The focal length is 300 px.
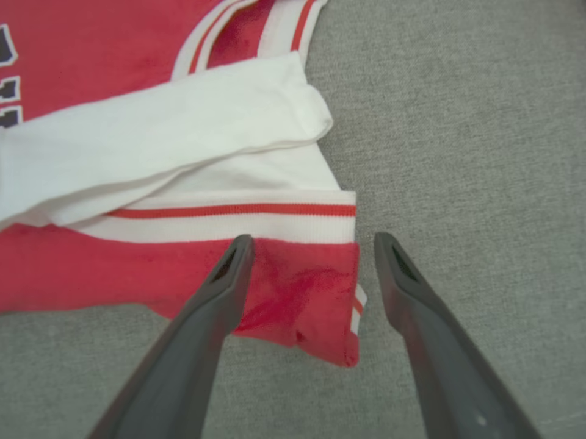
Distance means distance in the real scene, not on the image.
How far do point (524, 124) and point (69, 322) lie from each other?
0.681 feet

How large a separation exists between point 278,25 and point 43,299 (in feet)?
0.494

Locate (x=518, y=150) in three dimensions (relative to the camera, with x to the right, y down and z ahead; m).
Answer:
(0.095, -0.029, 0.122)

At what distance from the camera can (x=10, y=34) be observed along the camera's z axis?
13.6 cm

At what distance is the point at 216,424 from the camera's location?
0.114 meters

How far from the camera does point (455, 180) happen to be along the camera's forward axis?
0.121 meters

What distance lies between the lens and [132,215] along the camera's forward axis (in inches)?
4.62

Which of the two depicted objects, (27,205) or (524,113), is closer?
(27,205)

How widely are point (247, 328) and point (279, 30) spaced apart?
126 mm

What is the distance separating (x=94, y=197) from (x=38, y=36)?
0.092 meters

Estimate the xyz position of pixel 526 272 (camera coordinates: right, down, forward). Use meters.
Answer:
(0.092, 0.021, 0.115)

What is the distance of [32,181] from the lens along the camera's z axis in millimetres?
105

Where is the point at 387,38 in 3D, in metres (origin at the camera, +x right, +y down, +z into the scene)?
(0.043, -0.083, 0.135)

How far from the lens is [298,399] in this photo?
4.46 inches

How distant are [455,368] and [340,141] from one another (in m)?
0.093

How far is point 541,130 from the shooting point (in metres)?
0.123

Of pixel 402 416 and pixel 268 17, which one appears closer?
pixel 402 416

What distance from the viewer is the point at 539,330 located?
0.112 m

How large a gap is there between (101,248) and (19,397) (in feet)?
0.237

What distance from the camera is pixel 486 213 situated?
4.69 inches

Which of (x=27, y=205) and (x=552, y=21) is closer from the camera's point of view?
(x=27, y=205)
